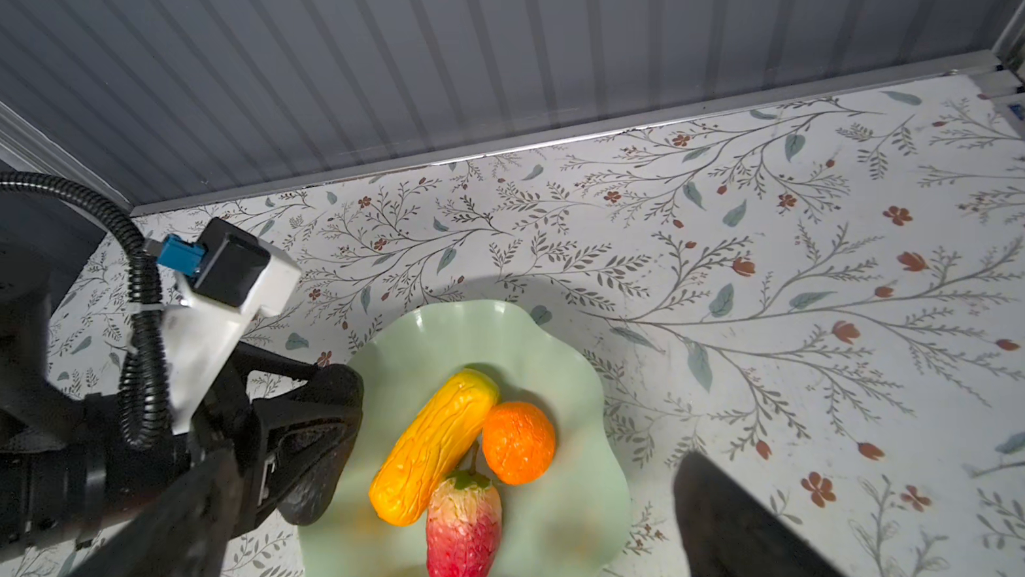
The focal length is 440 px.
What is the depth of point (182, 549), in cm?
7.2
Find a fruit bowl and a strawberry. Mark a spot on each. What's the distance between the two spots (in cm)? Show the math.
Fruit bowl: at (565, 515), depth ≈ 27.8 cm
Strawberry: at (464, 509), depth ≈ 27.8 cm
Gap across the image ≈ 6.4 cm
Depth gap = 27.8 − 27.8 = 0.0 cm
Distance = √(gap across the image² + depth gap²) = √(6.4² + 0.0²) = 6.4 cm
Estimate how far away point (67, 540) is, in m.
0.191
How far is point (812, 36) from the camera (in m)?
0.428
